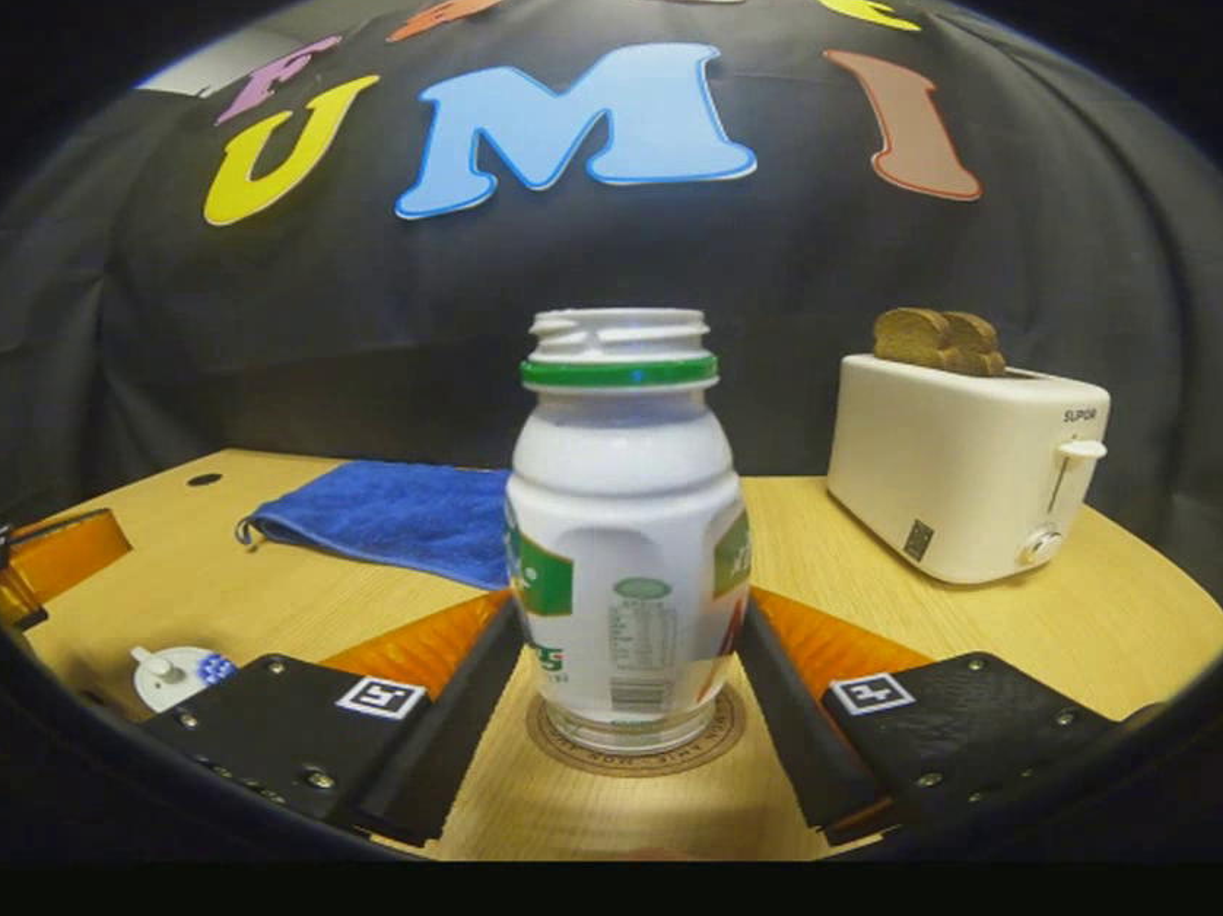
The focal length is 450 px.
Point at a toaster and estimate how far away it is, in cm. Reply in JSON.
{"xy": [966, 449], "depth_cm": 16.5}
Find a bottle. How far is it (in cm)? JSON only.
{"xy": [623, 505], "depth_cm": 9.1}
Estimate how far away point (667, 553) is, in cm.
9.1
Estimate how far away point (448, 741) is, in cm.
6.7
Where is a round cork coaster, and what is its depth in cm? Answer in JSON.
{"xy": [714, 741], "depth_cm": 13.2}
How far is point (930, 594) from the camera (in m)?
0.199
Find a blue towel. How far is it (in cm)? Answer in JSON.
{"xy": [409, 515], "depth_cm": 29.9}
